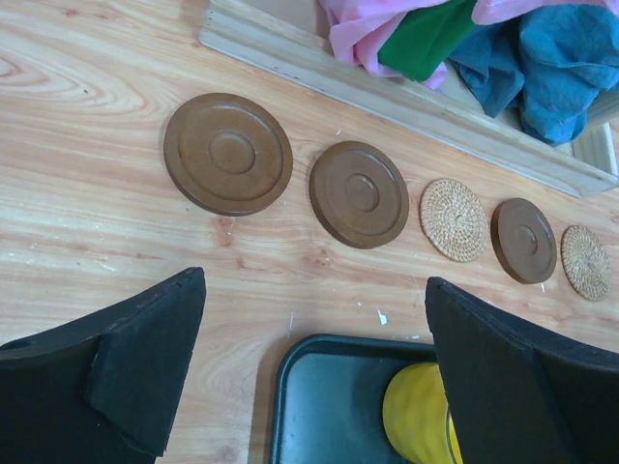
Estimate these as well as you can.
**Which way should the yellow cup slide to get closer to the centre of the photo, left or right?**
Left

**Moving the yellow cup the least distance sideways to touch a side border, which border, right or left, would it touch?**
Right

